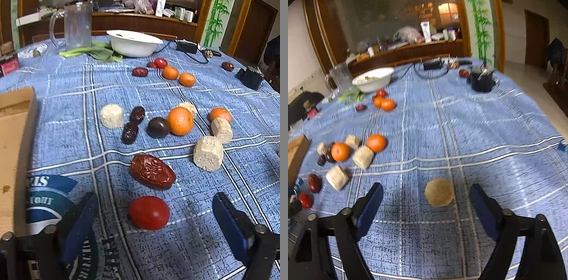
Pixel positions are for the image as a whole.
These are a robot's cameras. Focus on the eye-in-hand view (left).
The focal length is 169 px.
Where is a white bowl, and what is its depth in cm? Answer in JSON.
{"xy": [133, 43], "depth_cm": 33.5}
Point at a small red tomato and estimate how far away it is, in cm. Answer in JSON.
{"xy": [149, 213], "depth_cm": 12.1}
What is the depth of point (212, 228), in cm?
14.1
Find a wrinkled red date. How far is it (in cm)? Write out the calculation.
Pixel: (152, 172)
Endpoints: (131, 162), (174, 182)
Span in the image = sqrt((174 - 131)^2 + (182 - 162)^2) = 47 px
Actual span: about 4.4 cm
Depth = focal length * actual span / span in the image = 169 * 4.4 / 47 = 15.8 cm
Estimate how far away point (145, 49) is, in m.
0.364
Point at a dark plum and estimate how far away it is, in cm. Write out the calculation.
Pixel: (158, 127)
Endpoints: (146, 129), (168, 125)
Span in the image = sqrt((168 - 146)^2 + (129 - 125)^2) = 22 px
Actual span: about 2.7 cm
Depth = focal length * actual span / span in the image = 169 * 2.7 / 22 = 20.7 cm
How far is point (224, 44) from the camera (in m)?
0.959
